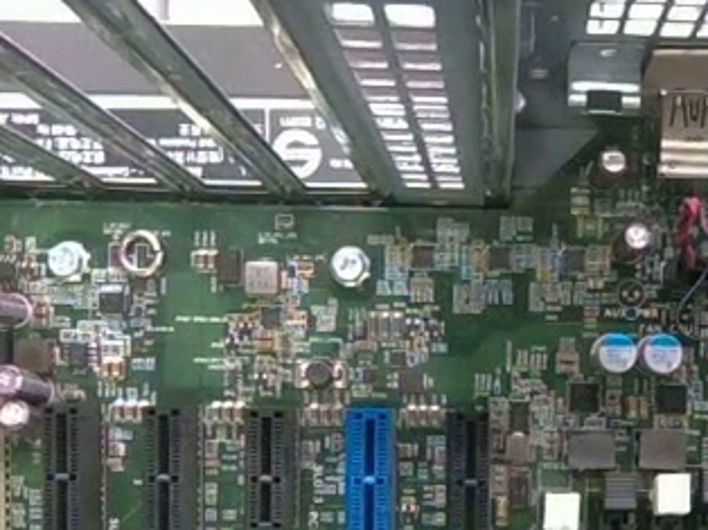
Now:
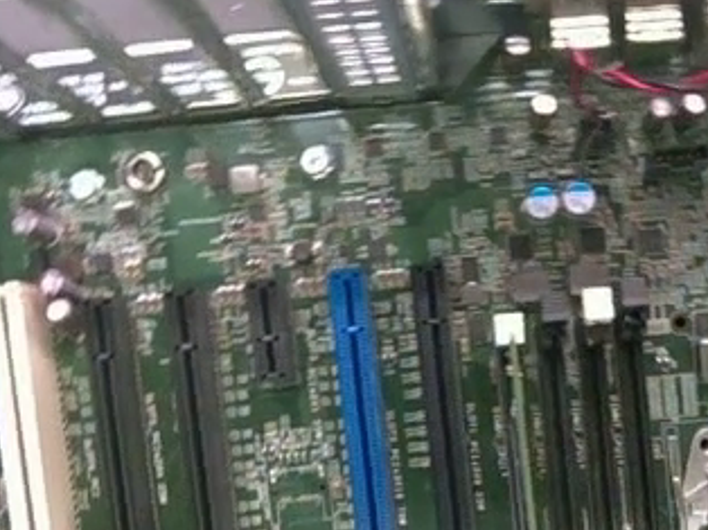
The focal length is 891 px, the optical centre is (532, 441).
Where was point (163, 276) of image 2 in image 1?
[148, 379]
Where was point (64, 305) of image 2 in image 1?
[21, 409]
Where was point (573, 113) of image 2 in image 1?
[668, 246]
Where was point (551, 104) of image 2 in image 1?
[645, 237]
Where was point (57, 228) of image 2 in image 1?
[27, 309]
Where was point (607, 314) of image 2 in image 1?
[683, 506]
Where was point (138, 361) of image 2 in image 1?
[106, 478]
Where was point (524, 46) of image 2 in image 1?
[622, 162]
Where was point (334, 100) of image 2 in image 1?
[381, 196]
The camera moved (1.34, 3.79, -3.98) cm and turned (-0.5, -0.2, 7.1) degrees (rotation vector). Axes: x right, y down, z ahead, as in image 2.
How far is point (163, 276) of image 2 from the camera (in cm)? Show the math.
Match in image 1: (148, 379)
Lens distortion: small
With the camera's turn undone = (148, 379) rotated by (0.5, 0.2, -7.1) degrees = (146, 419)
Parallax in y = 419 - 276 = 143 px
Pixels from centre = 419 - 441 = -22 px
Depth = (focal length * move down - pixels from centre * move ahead) / parallax = (891 * 3.79 - (-22) * (-3.98)) / 143 = (3376.89 - 87.56) / 143 = 3289.33 / 143 = 23.0 cm
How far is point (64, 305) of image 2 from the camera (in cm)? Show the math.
Match in image 1: (21, 409)
Lens distortion: small
With the camera's turn undone = (21, 409) rotated by (0.5, 0.2, -7.1) degrees = (25, 464)
Parallax in y = 464 - 305 = 159 px
Pixels from centre = 464 - 441 = 23 px
Depth = (focal length * move down - pixels from centre * move ahead) / parallax = (891 * 3.79 - 23 * (-3.98)) / 159 = (3376.89 - (-91.54)) / 159 = 3468.43 / 159 = 21.8 cm
